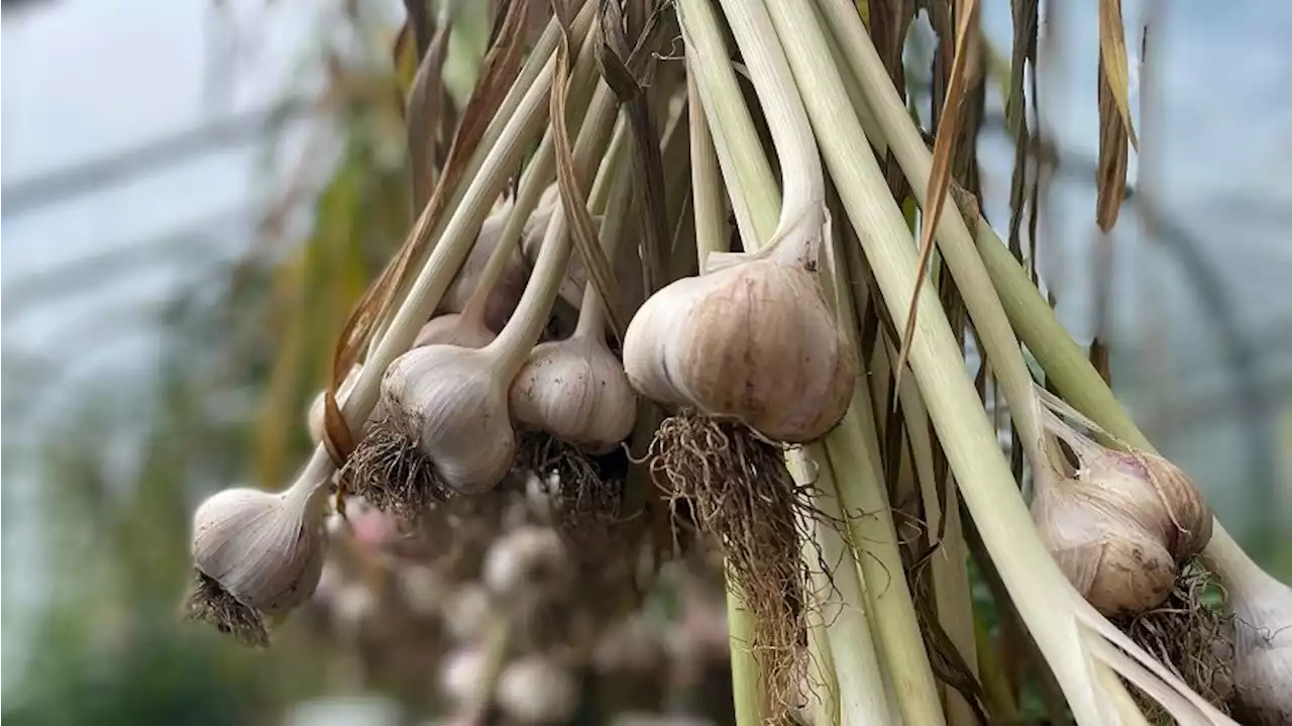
**what depth is the garlic stem @ (533,188) at
A. 55.7 centimetres
B. 93.6 centimetres**
A.

**Could you estimate how far the dried brown leaf @ (1110,157) is from the camera?
A. 51.5 centimetres
B. 33.4 centimetres**
A.

**Checking: how far is the surface at (899,469) from my camera right now?
A. 50.0 centimetres
B. 4.9 centimetres
C. 10.6 centimetres
D. 23.0 centimetres**
A.

